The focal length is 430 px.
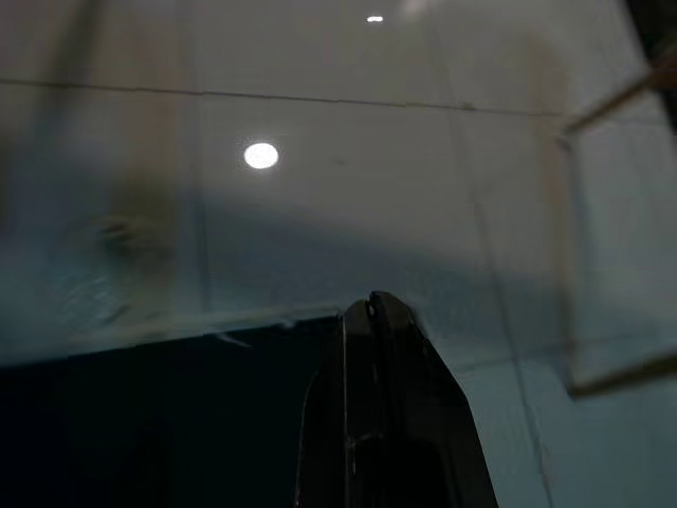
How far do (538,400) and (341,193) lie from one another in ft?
2.021

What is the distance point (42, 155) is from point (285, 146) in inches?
16.99

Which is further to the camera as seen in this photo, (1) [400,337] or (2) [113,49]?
(2) [113,49]

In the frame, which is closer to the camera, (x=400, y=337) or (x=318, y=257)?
(x=400, y=337)

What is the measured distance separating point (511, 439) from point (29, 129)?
3.564 ft

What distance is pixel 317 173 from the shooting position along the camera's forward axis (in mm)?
890

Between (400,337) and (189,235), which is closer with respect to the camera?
(400,337)

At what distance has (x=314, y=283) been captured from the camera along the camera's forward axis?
0.825 meters

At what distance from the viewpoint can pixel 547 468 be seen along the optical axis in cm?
90.3

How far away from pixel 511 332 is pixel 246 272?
58.8 cm

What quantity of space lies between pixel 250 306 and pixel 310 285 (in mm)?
119

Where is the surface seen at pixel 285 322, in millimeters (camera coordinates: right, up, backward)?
(-102, -130, -788)

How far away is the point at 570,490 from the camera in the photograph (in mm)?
913

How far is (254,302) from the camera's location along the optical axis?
30.85 inches

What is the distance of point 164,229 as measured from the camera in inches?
30.60

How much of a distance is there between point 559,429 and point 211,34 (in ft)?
3.663

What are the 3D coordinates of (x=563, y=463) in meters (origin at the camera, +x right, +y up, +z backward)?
(0.469, -0.449, -0.921)

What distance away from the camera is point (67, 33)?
80.8 centimetres

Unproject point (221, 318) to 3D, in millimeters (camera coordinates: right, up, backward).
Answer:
(-209, -118, -760)

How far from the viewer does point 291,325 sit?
790 millimetres

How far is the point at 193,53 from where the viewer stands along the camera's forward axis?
0.873 metres
